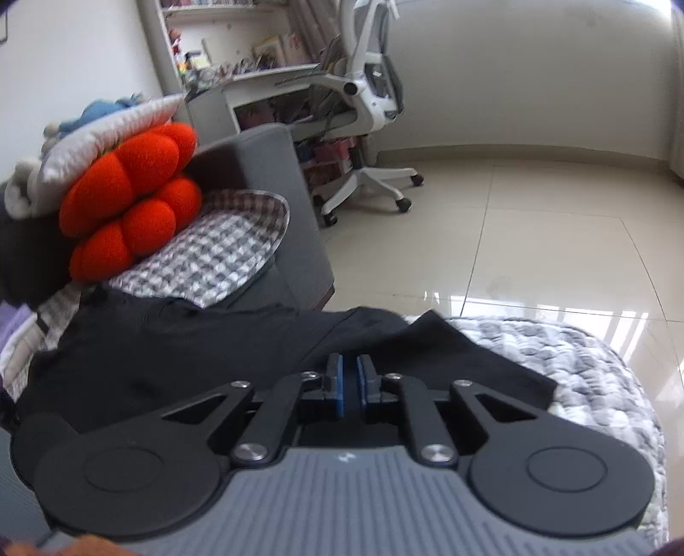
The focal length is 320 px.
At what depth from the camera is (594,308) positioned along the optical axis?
0.63 meters

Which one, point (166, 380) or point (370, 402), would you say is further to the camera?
point (166, 380)

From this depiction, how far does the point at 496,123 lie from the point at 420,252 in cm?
117.1

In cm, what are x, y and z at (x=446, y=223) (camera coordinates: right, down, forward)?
(39.4, -23.1, 116.2)

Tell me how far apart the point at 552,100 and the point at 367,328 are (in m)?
1.89

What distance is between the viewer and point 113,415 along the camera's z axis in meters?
0.20

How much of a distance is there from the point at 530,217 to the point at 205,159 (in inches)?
43.70

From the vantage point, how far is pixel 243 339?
9.31 inches

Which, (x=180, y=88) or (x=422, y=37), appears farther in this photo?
(x=422, y=37)

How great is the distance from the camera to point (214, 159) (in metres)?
0.62

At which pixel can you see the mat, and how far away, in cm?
(590, 364), 15.5 cm

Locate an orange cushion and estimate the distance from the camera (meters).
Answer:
(128, 201), 0.502 meters

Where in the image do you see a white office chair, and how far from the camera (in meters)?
[368, 128], 1.093 meters

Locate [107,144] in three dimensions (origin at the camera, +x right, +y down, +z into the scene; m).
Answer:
(-0.501, -0.293, 0.485)

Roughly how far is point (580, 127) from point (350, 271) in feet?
5.25

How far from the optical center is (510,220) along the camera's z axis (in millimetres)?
1063

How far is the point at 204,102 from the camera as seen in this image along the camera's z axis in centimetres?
105.2

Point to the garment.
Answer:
(193, 355)

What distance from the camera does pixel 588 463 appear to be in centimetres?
4.2

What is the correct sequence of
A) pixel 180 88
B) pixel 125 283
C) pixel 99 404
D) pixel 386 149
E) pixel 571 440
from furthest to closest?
pixel 386 149, pixel 180 88, pixel 125 283, pixel 99 404, pixel 571 440

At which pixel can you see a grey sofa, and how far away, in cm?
(274, 171), 67.3 cm

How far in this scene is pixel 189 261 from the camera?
1.669 ft
